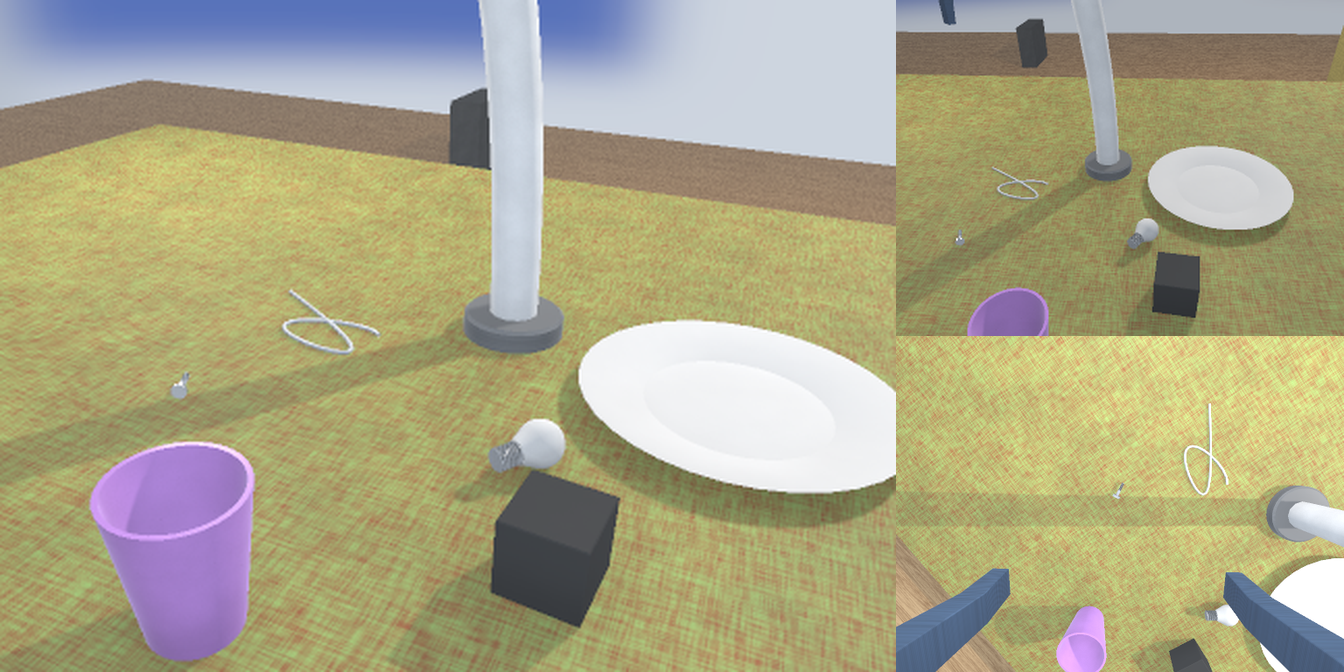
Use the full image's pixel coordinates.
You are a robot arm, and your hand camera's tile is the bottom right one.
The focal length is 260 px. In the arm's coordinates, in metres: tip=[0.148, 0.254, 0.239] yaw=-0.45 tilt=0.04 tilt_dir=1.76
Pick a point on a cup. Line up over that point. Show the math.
Cup: at (1082, 646)
Going straight down, the gripper lands at: (1122, 498)
Error right in the image ≈ -0.063 m
Error up in the image ≈ -0.247 m
Image right, in the arm's axes = (cos(yaw), sin(yaw)) = (cos(-0.45), sin(-0.45)) = (0.900, -0.435)
Image up, in the arm's axes = (-sin(yaw), cos(yaw)) = (0.435, 0.900)
Move = error right × image right + error up × image up = -0.063 × (0.900, -0.435) + (-0.247) × (0.435, 0.900) = (-0.164, -0.195) m
New position = tip + move = (0.148, 0.254) + (-0.164, -0.195) = (-0.016, 0.059) m
Distance to move = √((-0.164)² + (-0.195)²) = 0.255 m
Lined up before the move (within 0.02 m)? 0.255 ≥ 0.02, so no
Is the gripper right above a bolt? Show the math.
Bolt: at (1118, 492)
Going straight down, the gripper lands at: (1122, 498)
Error right in the image ≈ -0.007 m
Error up in the image ≈ 0.011 m
Image right, in the arm's axes = (cos(yaw), sin(yaw)) = (cos(-0.45), sin(-0.45)) = (0.900, -0.435)
Image up, in the arm's axes = (-sin(yaw), cos(yaw)) = (0.435, 0.900)
Move = error right × image right + error up × image up = -0.007 × (0.900, -0.435) + 0.011 × (0.435, 0.900) = (-0.002, 0.013) m
New position = tip + move = (0.148, 0.254) + (-0.002, 0.013) = (0.146, 0.267) m
Distance to move = √((-0.002)² + 0.013²) = 0.013 m
Lined up (within 0.02 m)? 0.013 < 0.02, so yes
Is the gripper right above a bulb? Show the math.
Bulb: at (1222, 615)
Going straight down, the gripper lands at: (1122, 498)
Error right in the image ≈ 0.169 m
Error up in the image ≈ -0.189 m
Image right, in the arm's axes = (cos(yaw), sin(yaw)) = (cos(-0.45), sin(-0.45)) = (0.900, -0.435)
Image up, in the arm's axes = (-sin(yaw), cos(yaw)) = (0.435, 0.900)
Move = error right × image right + error up × image up = 0.169 × (0.900, -0.435) + (-0.189) × (0.435, 0.900) = (0.070, -0.244) m
New position = tip + move = (0.148, 0.254) + (0.070, -0.244) = (0.218, 0.010) m
Distance to move = √(0.070² + (-0.244)²) = 0.254 m
Lined up (within 0.02 m)? 0.254 ≥ 0.02, so no
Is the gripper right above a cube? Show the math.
Cube: at (1189, 658)
Going straight down, the gripper lands at: (1122, 498)
Error right in the image ≈ 0.115 m
Error up in the image ≈ -0.262 m
Image right, in the arm's axes = (cos(yaw), sin(yaw)) = (cos(-0.45), sin(-0.45)) = (0.900, -0.435)
Image up, in the arm's axes = (-sin(yaw), cos(yaw)) = (0.435, 0.900)
Move = error right × image right + error up × image up = 0.115 × (0.900, -0.435) + (-0.262) × (0.435, 0.900) = (-0.010, -0.286) m
New position = tip + move = (0.148, 0.254) + (-0.010, -0.286) = (0.138, -0.032) m
Distance to move = √((-0.010)² + (-0.286)²) = 0.286 m
Lined up (within 0.02 m)? 0.286 ≥ 0.02, so no
